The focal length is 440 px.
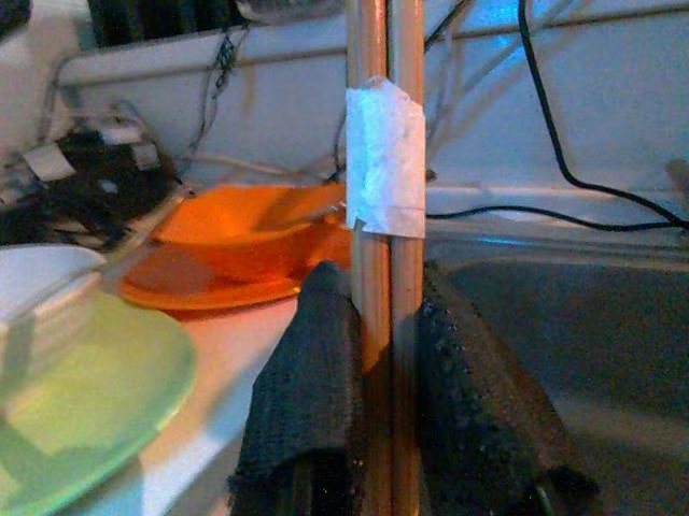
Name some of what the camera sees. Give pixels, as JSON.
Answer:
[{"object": "orange bowl", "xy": [247, 231]}]

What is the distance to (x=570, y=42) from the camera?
377 mm

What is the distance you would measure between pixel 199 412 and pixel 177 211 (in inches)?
9.38

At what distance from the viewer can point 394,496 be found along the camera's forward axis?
0.274ft

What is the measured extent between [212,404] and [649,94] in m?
0.423

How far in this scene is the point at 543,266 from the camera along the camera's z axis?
366 mm

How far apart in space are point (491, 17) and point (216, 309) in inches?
13.98

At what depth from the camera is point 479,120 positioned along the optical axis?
0.441 meters

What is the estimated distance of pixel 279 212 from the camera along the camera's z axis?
44.2cm

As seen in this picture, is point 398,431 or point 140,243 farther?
point 140,243

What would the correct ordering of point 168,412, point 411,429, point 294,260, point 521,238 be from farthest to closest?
1. point 521,238
2. point 294,260
3. point 168,412
4. point 411,429

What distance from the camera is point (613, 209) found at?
0.404 meters

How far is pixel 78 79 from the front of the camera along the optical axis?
662 millimetres

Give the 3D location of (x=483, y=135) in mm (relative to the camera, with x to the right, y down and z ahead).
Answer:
(145, -122, 445)

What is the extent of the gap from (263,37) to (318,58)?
0.073m

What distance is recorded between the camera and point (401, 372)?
0.079 metres

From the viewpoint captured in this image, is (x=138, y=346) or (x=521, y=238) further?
(x=521, y=238)

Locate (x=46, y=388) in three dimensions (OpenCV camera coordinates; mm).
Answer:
(-147, 67, 210)
